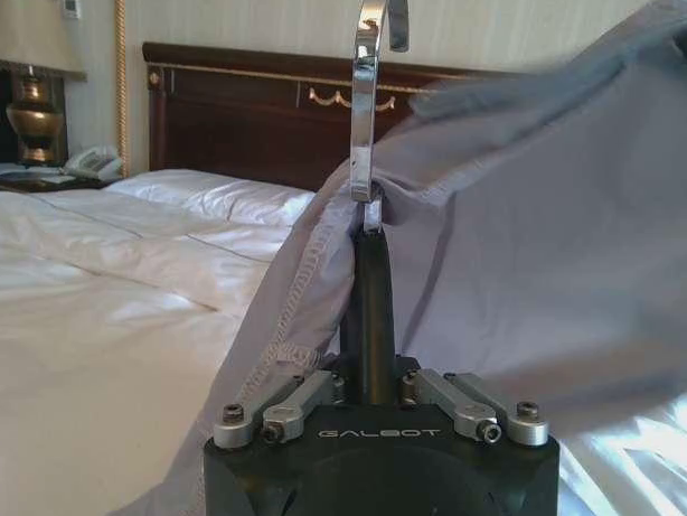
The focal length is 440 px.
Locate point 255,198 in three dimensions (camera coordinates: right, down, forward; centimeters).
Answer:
(-31.9, -21.5, 160.6)

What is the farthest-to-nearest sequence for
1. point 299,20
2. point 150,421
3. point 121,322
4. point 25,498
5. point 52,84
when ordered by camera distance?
point 52,84 > point 299,20 > point 121,322 > point 150,421 > point 25,498

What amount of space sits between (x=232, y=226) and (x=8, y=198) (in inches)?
23.98

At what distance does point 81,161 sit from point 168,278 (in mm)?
1438

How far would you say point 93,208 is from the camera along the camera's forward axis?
1.228 m

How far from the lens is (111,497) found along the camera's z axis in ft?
1.394

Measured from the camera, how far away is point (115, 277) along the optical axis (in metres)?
0.906

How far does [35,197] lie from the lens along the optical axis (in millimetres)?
1207

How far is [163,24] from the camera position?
1.956 meters

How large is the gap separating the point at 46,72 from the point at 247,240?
153.7 cm

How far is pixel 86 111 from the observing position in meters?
2.217

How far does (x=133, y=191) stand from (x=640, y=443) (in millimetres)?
1652

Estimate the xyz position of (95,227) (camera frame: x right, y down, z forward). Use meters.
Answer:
(-0.600, -0.073, 1.060)

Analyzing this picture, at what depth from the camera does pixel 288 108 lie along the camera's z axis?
1805mm

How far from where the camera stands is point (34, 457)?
0.452 meters

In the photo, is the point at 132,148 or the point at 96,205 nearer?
the point at 96,205

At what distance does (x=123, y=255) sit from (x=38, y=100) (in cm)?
156.1

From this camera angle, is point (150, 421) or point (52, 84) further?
point (52, 84)

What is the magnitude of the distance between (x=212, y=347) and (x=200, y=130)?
151.1 centimetres

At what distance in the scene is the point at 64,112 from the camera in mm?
2254

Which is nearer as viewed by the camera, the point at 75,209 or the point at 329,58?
the point at 75,209

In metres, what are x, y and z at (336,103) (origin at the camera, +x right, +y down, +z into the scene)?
(-0.029, -0.605, 1.736)

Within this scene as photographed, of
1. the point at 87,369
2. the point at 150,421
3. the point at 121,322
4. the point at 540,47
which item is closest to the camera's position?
the point at 150,421
